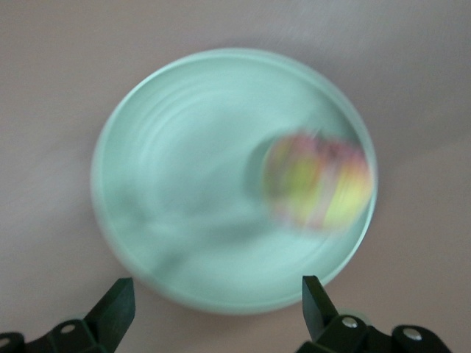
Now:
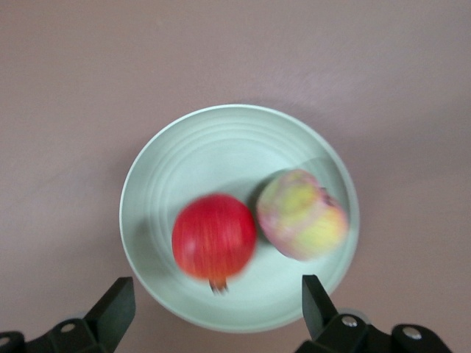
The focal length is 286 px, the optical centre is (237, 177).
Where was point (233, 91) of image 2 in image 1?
[205, 36]
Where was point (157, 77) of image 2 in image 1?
[111, 36]
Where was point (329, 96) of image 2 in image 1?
[327, 20]
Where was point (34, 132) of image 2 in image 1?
out of view
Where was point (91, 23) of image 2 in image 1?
out of view
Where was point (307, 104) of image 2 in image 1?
[301, 36]
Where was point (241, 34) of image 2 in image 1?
out of view
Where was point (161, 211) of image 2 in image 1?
[152, 193]
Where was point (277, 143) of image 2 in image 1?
[269, 92]
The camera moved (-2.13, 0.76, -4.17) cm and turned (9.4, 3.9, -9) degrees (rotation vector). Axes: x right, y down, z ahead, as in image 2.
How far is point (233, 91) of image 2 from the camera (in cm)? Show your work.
Match in image 1: (205, 36)
Lens distortion: small
Without the rotation = (205, 36) rotated by (-9.4, -3.9, 9) degrees = (206, 85)
Shift in x = 206 - 233 = -27 px
Pixels from centre = 206 - 237 = -31 px
Depth = (focal length · move right - pixels from centre · move ahead) / shift = (286 · (-2.13) - (-31) · (-4.17)) / (-27) = (-609.18 - 129.27) / (-27) = -738.45 / (-27) = 27.4 cm
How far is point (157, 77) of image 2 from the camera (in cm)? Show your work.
Match in image 1: (111, 36)
Lens distortion: small
Without the rotation = (111, 36) rotated by (-9.4, -3.9, 9) degrees = (116, 69)
Shift in x = 116 - 157 = -41 px
Pixels from centre = 116 - 237 = -121 px
Depth = (focal length · move right - pixels from centre · move ahead) / shift = (286 · (-2.13) - (-121) · (-4.17)) / (-41) = (-609.18 - 504.57) / (-41) = -1113.75 / (-41) = 27.2 cm
